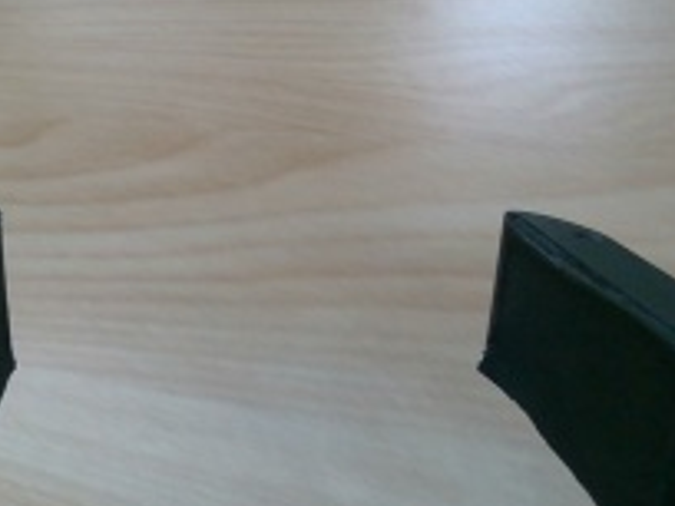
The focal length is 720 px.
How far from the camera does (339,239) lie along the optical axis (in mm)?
190

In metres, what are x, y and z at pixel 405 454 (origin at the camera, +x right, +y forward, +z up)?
(0.013, 0.157, -0.042)

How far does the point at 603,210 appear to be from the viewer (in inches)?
7.60

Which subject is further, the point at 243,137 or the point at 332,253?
the point at 243,137

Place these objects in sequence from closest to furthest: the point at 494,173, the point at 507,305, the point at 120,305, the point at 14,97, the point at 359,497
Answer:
the point at 507,305, the point at 359,497, the point at 120,305, the point at 494,173, the point at 14,97

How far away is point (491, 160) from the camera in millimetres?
204

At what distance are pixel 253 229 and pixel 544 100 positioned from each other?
0.09m

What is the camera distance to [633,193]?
19.5 centimetres

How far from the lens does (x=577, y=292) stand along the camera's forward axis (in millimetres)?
87

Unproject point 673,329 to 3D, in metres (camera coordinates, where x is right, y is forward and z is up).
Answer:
(0.031, 0.076, -0.007)

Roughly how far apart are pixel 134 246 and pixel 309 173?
53 mm

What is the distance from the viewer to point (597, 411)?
0.284 ft

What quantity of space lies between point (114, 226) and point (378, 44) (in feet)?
0.34

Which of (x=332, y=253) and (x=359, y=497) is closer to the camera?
(x=359, y=497)

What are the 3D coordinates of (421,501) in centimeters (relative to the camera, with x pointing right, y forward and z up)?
(1.6, 15.2, -4.9)

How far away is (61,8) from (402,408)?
20.0cm

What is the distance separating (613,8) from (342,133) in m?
0.10

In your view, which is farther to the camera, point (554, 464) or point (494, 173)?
point (494, 173)

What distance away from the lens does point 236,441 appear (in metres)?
0.16

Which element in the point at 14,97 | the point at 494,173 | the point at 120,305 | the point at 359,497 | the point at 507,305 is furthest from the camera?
the point at 14,97

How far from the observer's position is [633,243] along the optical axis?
0.19 m

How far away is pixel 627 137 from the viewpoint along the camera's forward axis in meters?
0.21
